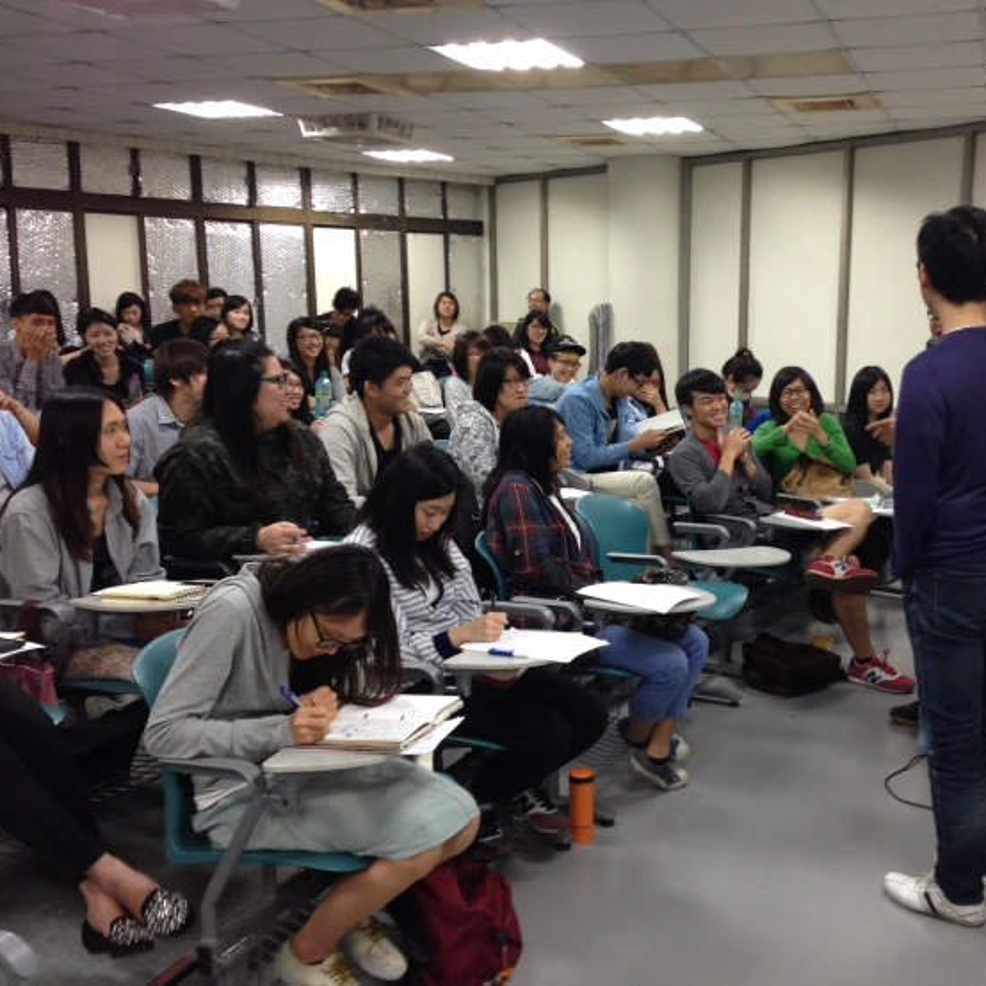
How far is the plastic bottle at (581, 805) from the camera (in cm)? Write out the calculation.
Edge pixels: (581, 766), (581, 844)
Real span ≈ 22.9 cm
Span in pixels = 844 − 766 = 78 px
Focal length ≈ 1050 px
Distance = focal length × real span / span in pixels = 1050 × 22.9 / 78 = 308.3 cm
